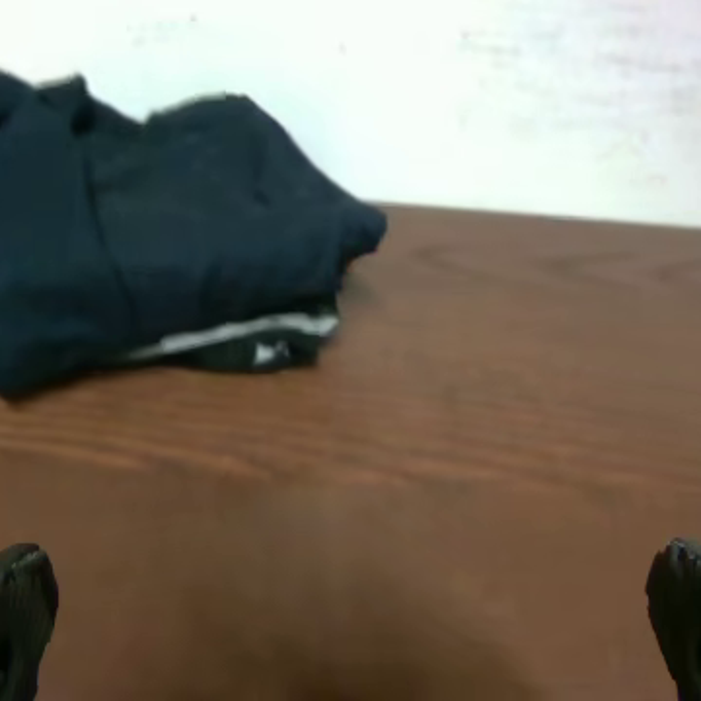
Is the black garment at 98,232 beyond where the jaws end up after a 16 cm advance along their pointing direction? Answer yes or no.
Yes.
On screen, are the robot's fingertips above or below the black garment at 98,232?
Below.
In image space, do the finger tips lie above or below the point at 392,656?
Above.
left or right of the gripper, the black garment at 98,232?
Left.
